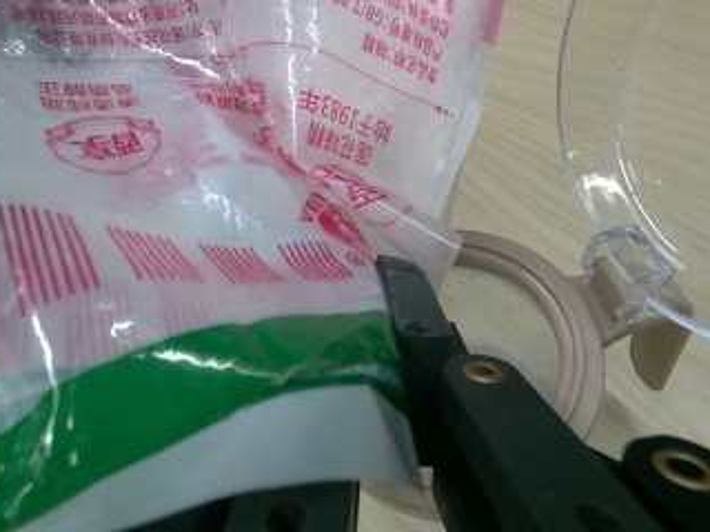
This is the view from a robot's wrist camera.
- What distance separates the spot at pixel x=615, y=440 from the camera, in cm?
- around 18.9 centimeters
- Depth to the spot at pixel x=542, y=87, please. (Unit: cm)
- around 31.1 centimeters
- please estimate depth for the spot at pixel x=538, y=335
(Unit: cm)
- around 13.5 centimeters
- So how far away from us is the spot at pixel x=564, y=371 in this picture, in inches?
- around 4.7 inches
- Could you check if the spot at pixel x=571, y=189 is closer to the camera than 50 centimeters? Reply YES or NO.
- YES
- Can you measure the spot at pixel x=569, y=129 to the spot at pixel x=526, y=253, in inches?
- around 1.4 inches
